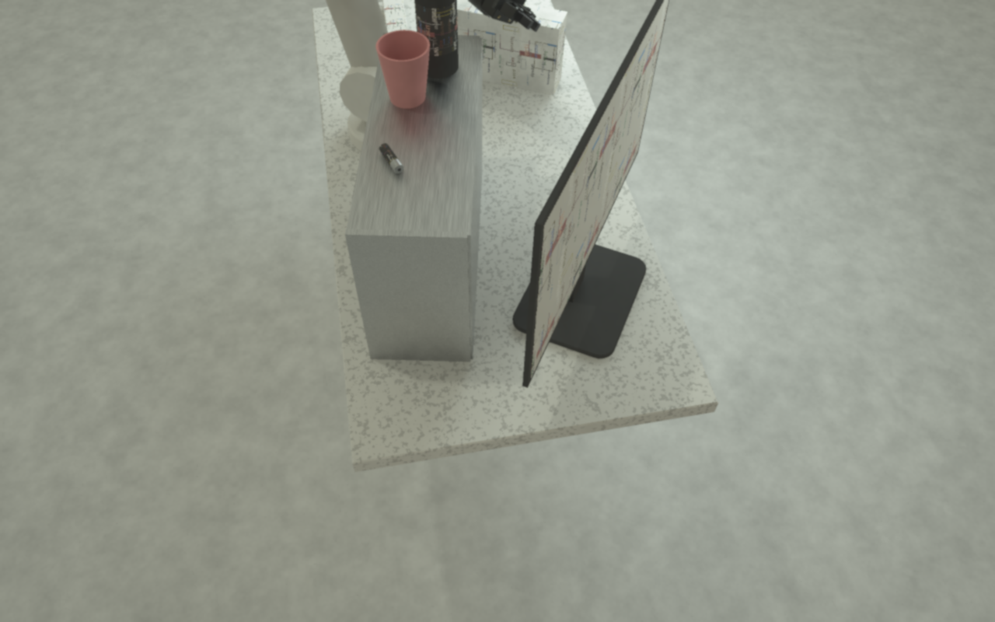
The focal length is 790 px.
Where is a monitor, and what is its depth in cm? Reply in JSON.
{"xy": [584, 220], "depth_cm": 106.0}
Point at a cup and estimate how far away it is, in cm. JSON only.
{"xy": [404, 72], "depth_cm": 108.1}
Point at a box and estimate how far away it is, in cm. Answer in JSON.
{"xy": [518, 47], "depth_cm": 154.5}
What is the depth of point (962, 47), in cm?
279.6
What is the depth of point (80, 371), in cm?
192.4
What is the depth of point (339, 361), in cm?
195.1
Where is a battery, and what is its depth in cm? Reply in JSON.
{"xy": [391, 158], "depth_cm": 105.5}
